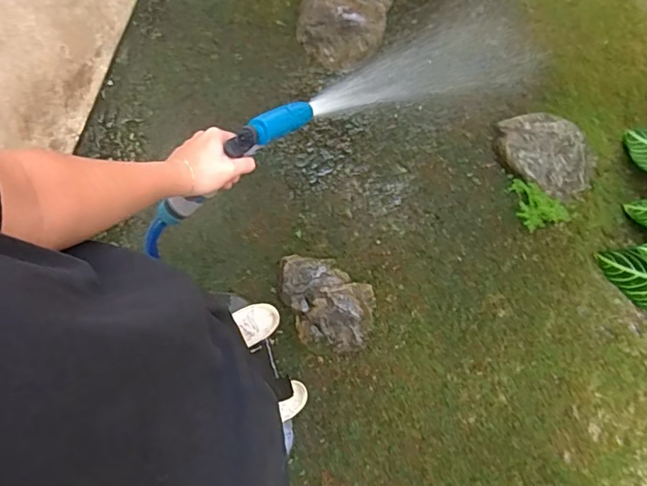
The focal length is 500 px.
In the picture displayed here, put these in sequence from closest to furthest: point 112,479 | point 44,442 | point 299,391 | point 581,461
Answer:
point 44,442
point 112,479
point 581,461
point 299,391

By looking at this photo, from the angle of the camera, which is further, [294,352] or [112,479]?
[294,352]

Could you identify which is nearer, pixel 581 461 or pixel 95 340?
pixel 95 340

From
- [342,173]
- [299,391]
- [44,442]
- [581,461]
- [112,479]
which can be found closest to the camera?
[44,442]

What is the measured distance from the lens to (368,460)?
3.621ft

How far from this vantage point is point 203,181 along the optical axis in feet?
1.761

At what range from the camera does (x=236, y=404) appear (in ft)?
1.060

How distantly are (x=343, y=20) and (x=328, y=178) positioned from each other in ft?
1.283

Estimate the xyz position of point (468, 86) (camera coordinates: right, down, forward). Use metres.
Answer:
(0.365, -0.392, 1.266)

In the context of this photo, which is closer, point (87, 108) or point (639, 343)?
point (639, 343)

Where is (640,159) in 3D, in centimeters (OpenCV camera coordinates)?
(72.7, -19.2, 115.5)

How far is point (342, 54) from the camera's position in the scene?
128.5cm

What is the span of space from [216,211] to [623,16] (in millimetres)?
1114

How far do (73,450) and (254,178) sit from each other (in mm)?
1078

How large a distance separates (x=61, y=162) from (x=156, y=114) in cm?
104.1

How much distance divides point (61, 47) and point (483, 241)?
1.170 meters

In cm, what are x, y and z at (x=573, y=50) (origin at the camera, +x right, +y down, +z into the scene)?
(62.0, -47.6, 125.1)

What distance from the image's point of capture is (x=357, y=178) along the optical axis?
126.1cm

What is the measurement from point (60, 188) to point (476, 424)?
0.954m

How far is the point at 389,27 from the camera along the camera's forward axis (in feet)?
4.337

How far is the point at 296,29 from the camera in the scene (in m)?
1.288

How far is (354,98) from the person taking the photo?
27.88 inches

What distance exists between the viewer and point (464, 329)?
1.114m
